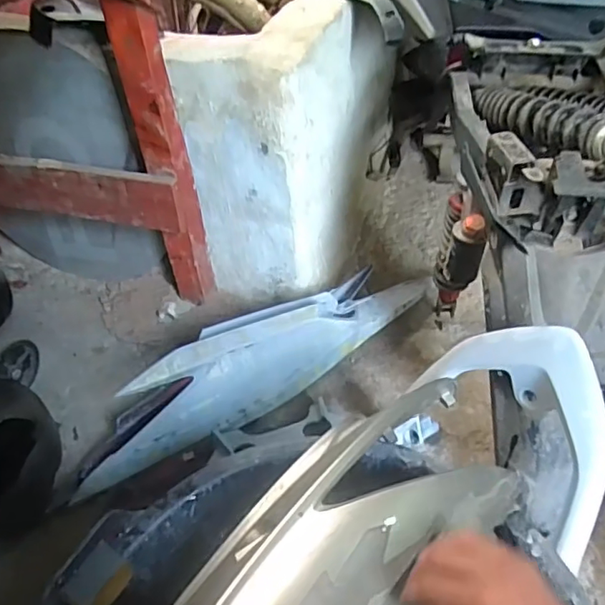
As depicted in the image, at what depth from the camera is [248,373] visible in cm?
83.7

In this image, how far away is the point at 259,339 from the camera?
0.832m

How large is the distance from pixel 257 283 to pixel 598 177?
0.588m

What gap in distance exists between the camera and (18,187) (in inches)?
36.60

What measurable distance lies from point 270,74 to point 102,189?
32.7 cm

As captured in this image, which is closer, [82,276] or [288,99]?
[288,99]

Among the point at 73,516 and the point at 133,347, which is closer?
the point at 73,516

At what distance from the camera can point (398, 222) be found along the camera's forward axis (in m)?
1.239

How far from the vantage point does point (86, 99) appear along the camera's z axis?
89.4 centimetres

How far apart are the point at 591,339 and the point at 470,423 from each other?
264mm

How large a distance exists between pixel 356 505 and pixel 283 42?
618mm

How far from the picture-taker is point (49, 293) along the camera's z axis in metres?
1.113

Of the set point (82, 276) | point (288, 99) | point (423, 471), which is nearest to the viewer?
point (423, 471)

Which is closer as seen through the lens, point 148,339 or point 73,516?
point 73,516

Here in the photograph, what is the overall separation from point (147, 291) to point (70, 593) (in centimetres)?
67.2

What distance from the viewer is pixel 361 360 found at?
98.3 centimetres

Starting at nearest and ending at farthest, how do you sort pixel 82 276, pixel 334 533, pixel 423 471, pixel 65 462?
1. pixel 334 533
2. pixel 423 471
3. pixel 65 462
4. pixel 82 276

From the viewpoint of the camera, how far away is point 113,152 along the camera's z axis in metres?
0.938

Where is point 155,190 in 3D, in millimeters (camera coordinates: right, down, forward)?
(-221, -167, 852)

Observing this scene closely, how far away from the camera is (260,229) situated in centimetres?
95.7

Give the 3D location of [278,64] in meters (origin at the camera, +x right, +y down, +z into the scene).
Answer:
(-0.032, -0.314, 0.753)

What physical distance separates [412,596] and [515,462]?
0.385 metres

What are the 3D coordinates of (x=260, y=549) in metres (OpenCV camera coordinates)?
(-0.034, 0.201, 0.452)
